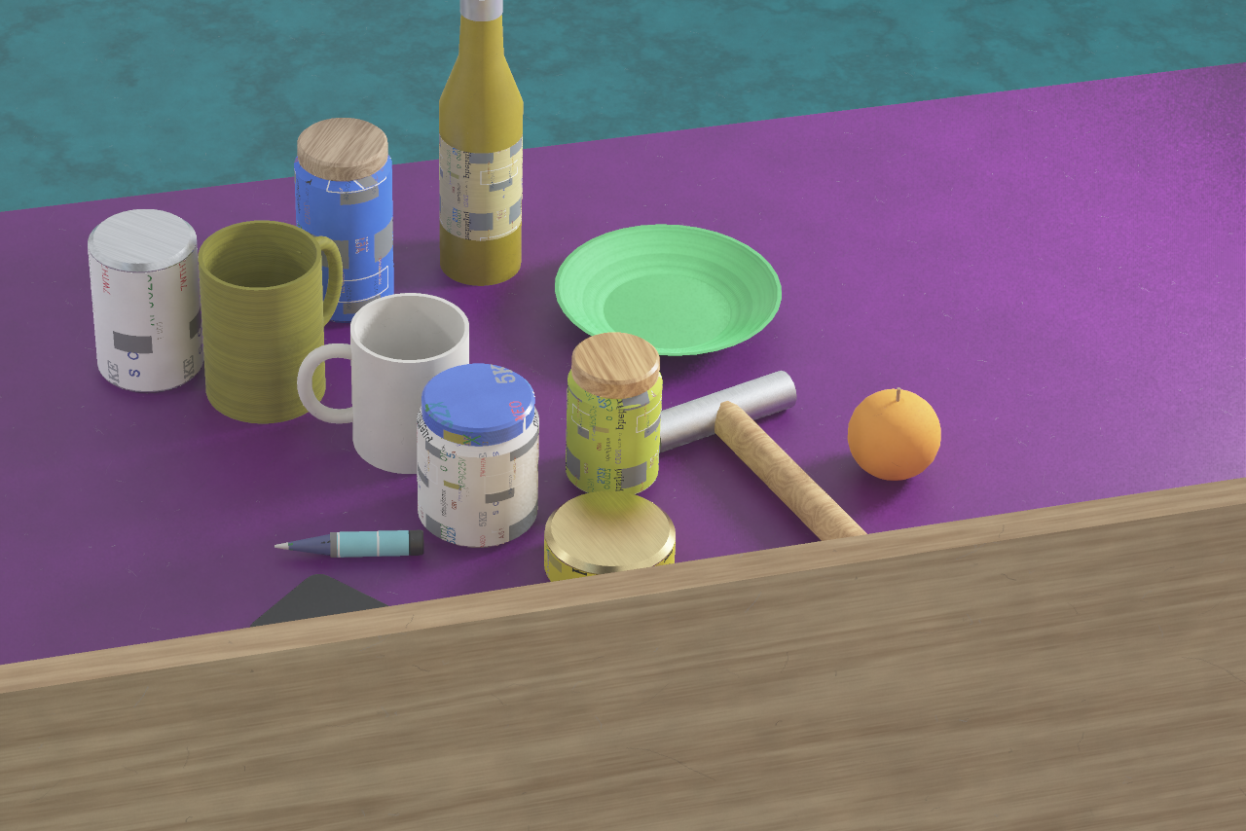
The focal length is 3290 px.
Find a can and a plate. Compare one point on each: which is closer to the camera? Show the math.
Can: pixel (606, 536), depth ~ 212.5 cm
Plate: pixel (669, 288), depth ~ 240.2 cm
Compare the depths: 212.5 < 240.2
Answer: can
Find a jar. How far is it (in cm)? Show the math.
Location: (477, 455)
Opposite edges: (477, 364), (477, 547)
Span in pixels = 547 - 364 = 183 px
Actual span ~ 12.0 cm
Depth = focal length * actual span / span in pixels = 3290 * 12.0 / 183 = 215.7 cm
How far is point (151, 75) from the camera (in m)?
4.39
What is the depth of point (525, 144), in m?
4.28
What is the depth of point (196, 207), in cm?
247.4
